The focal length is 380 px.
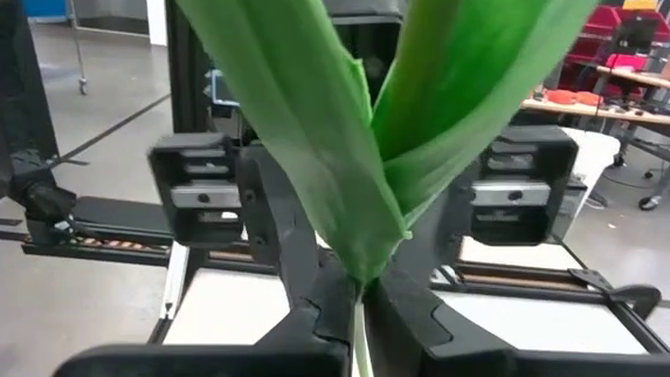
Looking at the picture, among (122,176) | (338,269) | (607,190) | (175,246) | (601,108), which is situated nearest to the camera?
(338,269)

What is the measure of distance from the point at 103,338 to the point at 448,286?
1419 mm

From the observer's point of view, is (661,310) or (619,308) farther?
(661,310)

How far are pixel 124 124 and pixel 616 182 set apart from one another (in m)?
4.638

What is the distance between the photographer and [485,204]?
0.169 metres

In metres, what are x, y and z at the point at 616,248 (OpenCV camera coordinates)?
(1.890, 0.405, 2.546)

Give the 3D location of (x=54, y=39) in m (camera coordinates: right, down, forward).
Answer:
(-3.587, -1.904, 4.746)

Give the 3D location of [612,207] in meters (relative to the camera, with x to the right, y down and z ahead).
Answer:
(2.264, 0.159, 3.111)

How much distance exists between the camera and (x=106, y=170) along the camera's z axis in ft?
8.726

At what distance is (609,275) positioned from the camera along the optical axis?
2.242m

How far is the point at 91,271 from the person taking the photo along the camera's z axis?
1750 millimetres

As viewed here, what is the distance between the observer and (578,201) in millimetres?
2249

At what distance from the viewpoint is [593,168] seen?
2659mm

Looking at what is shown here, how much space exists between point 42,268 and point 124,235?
151.8cm

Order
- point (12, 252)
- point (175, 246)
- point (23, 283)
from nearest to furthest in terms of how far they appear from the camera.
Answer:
point (175, 246)
point (23, 283)
point (12, 252)

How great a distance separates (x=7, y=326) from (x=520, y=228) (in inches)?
76.36

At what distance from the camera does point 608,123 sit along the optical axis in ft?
10.270

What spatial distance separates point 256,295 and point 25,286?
165.8 centimetres

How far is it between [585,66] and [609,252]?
201.9cm

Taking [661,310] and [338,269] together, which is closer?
[338,269]

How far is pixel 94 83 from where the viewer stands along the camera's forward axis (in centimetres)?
437.5

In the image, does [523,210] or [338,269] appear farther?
[523,210]

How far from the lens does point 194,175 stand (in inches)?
6.45
